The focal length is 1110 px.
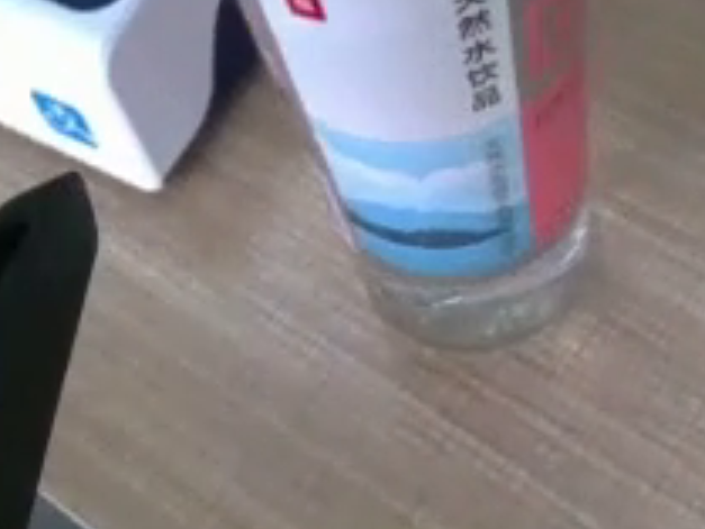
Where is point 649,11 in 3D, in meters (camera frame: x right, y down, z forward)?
(0.083, -0.071, 0.302)

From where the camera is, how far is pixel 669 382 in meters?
0.261

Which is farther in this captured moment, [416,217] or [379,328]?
[379,328]

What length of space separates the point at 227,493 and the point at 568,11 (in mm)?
149

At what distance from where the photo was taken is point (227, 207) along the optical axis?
301mm

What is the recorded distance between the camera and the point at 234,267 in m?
0.294

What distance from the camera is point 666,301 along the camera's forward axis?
269 millimetres

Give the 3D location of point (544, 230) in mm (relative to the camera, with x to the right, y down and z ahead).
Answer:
(40, -7, 225)

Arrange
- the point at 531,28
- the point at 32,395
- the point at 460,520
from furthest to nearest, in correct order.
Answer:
the point at 460,520
the point at 531,28
the point at 32,395

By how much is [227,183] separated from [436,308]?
0.082 m

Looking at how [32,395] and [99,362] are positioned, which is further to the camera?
[99,362]

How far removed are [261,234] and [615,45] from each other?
4.34 inches

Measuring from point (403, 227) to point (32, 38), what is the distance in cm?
11.3

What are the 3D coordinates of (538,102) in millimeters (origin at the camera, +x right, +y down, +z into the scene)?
(32, -28, 185)

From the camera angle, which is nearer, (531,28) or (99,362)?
(531,28)

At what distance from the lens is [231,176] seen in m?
0.305

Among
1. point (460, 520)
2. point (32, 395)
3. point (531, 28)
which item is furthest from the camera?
point (460, 520)

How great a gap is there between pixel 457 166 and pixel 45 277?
0.097 m

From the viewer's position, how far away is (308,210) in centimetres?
29.7

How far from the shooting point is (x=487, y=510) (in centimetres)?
25.5

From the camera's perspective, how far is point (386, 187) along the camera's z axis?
200mm

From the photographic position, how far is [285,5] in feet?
0.525
